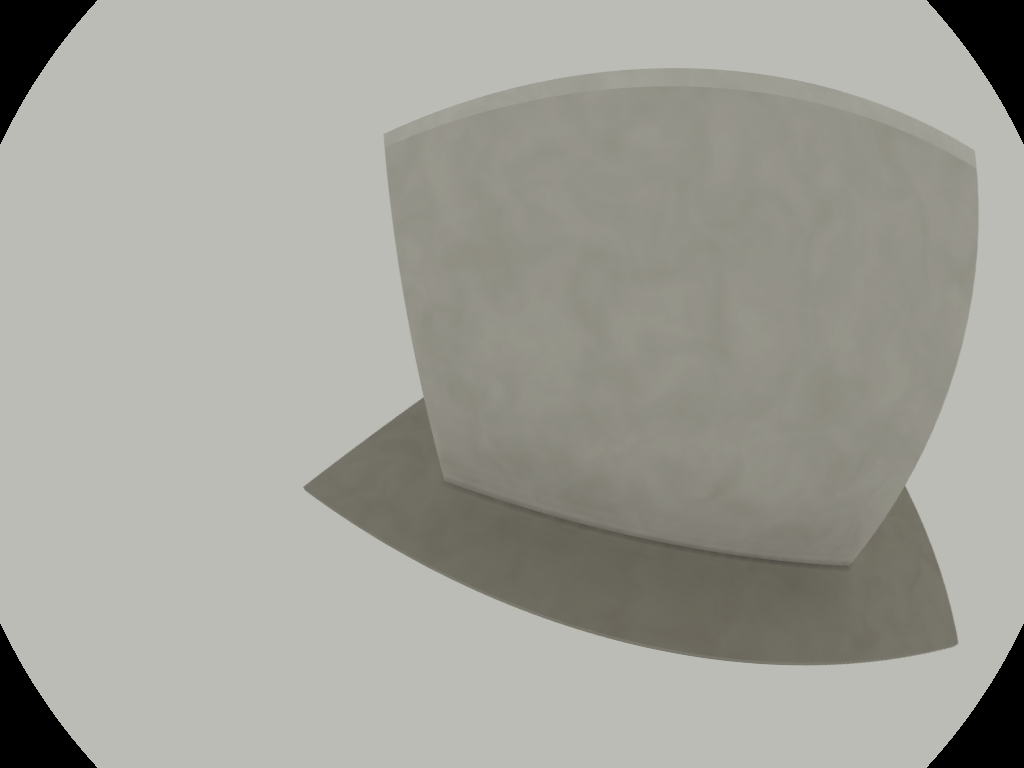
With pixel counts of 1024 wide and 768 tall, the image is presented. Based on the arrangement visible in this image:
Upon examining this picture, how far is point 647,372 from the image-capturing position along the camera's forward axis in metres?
1.66

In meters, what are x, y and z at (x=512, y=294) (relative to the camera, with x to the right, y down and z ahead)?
(0.003, -0.491, 1.826)

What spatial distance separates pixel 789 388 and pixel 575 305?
3.934ft

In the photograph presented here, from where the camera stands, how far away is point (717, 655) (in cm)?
124.1

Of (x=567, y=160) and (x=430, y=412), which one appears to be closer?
(x=567, y=160)

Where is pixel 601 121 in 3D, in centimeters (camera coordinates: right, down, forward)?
(40.9, -120.0, 119.7)

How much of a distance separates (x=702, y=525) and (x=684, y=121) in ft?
7.52

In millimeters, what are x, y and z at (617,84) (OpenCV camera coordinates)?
(478, -1358, 1069)

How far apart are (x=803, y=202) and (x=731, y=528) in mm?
1929

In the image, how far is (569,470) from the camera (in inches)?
86.15

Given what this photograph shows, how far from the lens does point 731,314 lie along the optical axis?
1324 millimetres

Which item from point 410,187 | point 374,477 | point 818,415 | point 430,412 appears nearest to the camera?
point 818,415

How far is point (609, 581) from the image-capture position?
1.88m

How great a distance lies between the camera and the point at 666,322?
4.920 ft

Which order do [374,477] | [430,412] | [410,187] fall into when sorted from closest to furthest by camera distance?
[410,187], [430,412], [374,477]

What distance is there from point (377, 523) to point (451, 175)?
2573 millimetres

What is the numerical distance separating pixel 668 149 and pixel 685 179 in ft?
0.51

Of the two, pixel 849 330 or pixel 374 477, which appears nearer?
pixel 849 330

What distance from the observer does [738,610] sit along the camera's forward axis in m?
1.46

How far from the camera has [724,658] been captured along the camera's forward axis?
1.22m

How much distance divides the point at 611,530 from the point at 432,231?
7.728ft

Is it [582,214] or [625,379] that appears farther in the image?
[625,379]

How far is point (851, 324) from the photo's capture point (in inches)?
39.71
